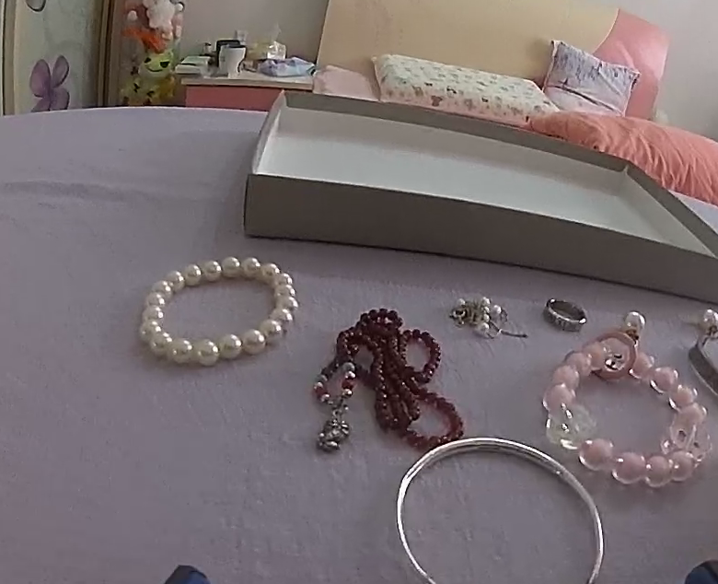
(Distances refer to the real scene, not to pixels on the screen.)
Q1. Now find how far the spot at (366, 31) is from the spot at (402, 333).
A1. 215.2 cm

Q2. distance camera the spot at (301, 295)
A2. 25.8 cm

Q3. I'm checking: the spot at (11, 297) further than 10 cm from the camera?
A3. Yep

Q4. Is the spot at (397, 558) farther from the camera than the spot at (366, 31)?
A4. Nope

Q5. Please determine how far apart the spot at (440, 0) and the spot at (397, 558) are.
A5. 231.8 cm

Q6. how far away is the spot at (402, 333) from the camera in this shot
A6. 23.9 cm

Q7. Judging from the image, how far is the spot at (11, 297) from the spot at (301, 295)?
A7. 14.1 cm

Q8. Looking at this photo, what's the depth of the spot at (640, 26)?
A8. 214.9 cm

